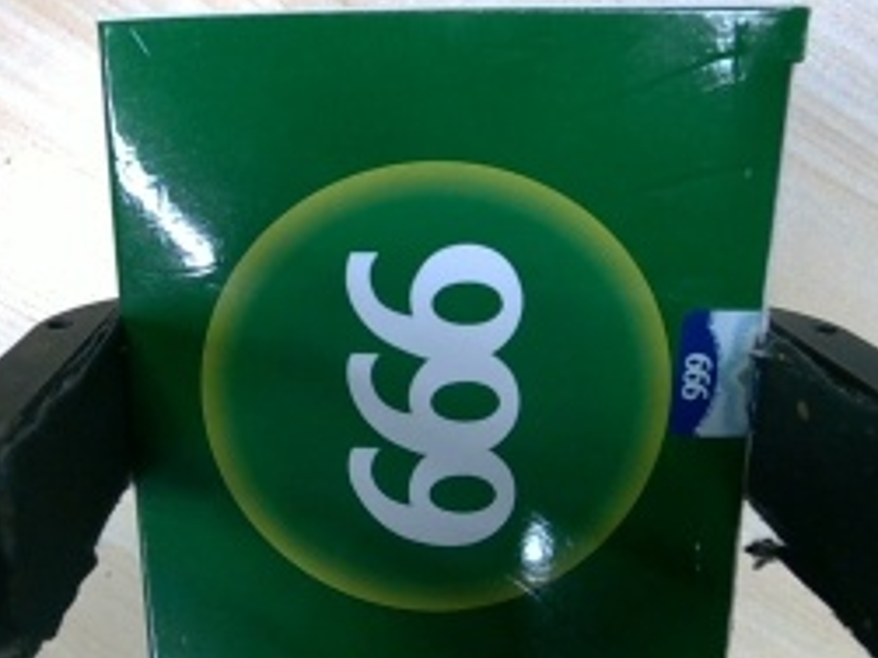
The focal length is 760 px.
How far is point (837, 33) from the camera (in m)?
0.15
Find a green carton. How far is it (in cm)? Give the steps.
Location: (445, 197)
Edge pixels: (130, 364), (746, 358)
Apparent size = sqrt((746 - 130)^2 + (364 - 358)^2) = 616 px
True size: about 6.9 cm
Distance from the camera = focal length * true size / apparent size = 760 * 6.9 / 616 = 8.5 cm
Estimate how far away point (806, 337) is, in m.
0.08
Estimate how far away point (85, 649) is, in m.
0.19
